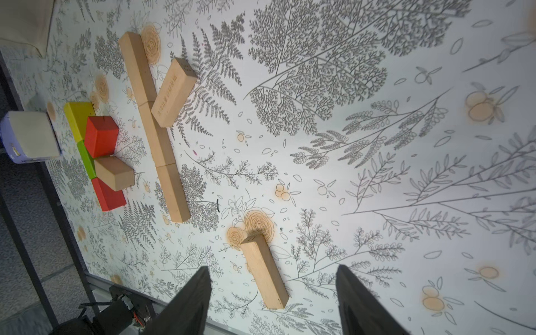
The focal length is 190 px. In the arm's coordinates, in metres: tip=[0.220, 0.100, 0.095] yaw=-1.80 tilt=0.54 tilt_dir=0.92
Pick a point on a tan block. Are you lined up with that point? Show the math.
Tan block: pixel (181, 78)
Going straight down, the gripper lands at: (319, 206)
Gap right in the picture ≈ -0.146 m
Gap up in the picture ≈ 0.110 m
Picture right, in the arm's axes = (cos(yaw), sin(yaw)) = (cos(-1.80), sin(-1.80)) = (-0.227, -0.974)
Picture up, in the arm's axes = (-sin(yaw), cos(yaw)) = (0.974, -0.227)
Move = gap right · picture right + gap up · picture up = -0.146 · (-0.227, -0.974) + 0.110 · (0.974, -0.227) = (0.140, 0.117) m
New position = tip + move = (0.220, 0.100) + (0.140, 0.117) = (0.360, 0.217) m
Distance to move = √(0.140² + 0.117²) = 0.182 m
Lined up (within 0.02 m)? 0.182 ≥ 0.02, so no
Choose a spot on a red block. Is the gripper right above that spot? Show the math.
Red block: pixel (101, 128)
Going straight down, the gripper lands at: (319, 206)
Gap right in the picture ≈ -0.330 m
Gap up in the picture ≈ 0.058 m
Picture right, in the arm's axes = (cos(yaw), sin(yaw)) = (cos(-1.80), sin(-1.80)) = (-0.227, -0.974)
Picture up, in the arm's axes = (-sin(yaw), cos(yaw)) = (0.974, -0.227)
Move = gap right · picture right + gap up · picture up = -0.330 · (-0.227, -0.974) + 0.058 · (0.974, -0.227) = (0.131, 0.308) m
New position = tip + move = (0.220, 0.100) + (0.131, 0.308) = (0.351, 0.408) m
Distance to move = √(0.131² + 0.308²) = 0.335 m
Lined up (within 0.02 m)? 0.335 ≥ 0.02, so no
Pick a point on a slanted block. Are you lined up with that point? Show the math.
Slanted block: pixel (114, 172)
Going straight down, the gripper lands at: (319, 206)
Gap right in the picture ≈ -0.314 m
Gap up in the picture ≈ -0.005 m, ignoring height (the point only appears above the landing spot because of the viewpoint)
Picture right, in the arm's axes = (cos(yaw), sin(yaw)) = (cos(-1.80), sin(-1.80)) = (-0.227, -0.974)
Picture up, in the arm's axes = (-sin(yaw), cos(yaw)) = (0.974, -0.227)
Move = gap right · picture right + gap up · picture up = -0.314 · (-0.227, -0.974) + (-0.005) · (0.974, -0.227) = (0.066, 0.307) m
New position = tip + move = (0.220, 0.100) + (0.066, 0.307) = (0.286, 0.407) m
Distance to move = √(0.066² + 0.307²) = 0.314 m
Lined up (within 0.02 m)? 0.314 ≥ 0.02, so no
